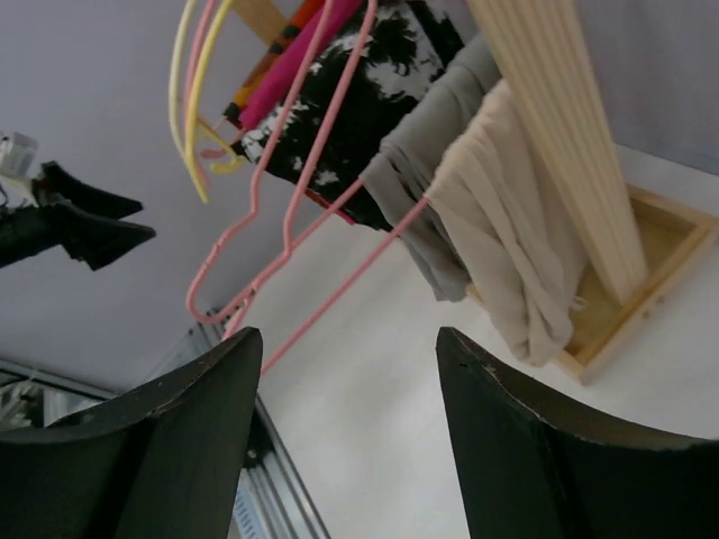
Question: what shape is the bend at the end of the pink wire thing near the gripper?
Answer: It's a rounded, hook-like curve.

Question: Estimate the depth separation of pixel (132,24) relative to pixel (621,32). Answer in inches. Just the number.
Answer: 5.8

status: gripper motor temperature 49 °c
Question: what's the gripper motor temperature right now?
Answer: The gripper motor is at 49 °c.

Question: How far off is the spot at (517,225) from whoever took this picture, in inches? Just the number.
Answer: 13.7

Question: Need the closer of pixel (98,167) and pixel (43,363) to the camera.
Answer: pixel (98,167)

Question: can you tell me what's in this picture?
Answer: a wrist camera view of a dark gripper by a pink hanger, with grey and beige cloth hanging nearby, a wooden stand on a white surface, and another robot gripper off to the left.

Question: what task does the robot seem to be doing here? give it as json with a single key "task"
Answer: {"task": "handling clothes hangers at a clothing rack"}

